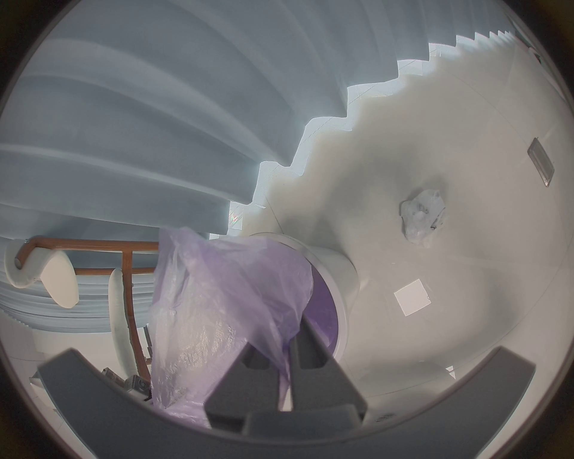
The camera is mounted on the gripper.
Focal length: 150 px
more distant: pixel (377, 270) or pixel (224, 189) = pixel (224, 189)
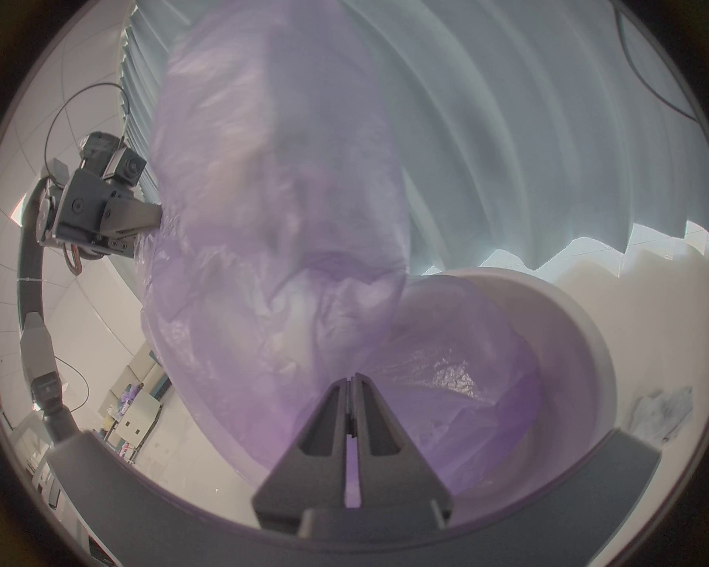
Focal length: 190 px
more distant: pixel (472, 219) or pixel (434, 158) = pixel (472, 219)
